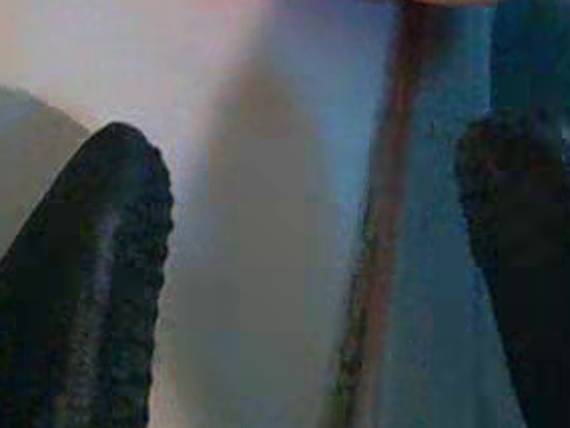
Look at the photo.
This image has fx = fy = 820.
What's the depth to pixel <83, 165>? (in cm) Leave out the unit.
9.4
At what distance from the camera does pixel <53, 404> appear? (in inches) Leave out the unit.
2.5
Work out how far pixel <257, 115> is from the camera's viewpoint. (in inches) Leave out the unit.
5.4
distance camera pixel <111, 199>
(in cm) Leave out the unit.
8.6
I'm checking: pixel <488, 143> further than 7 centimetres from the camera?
Yes.
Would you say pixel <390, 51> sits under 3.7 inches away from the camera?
No.
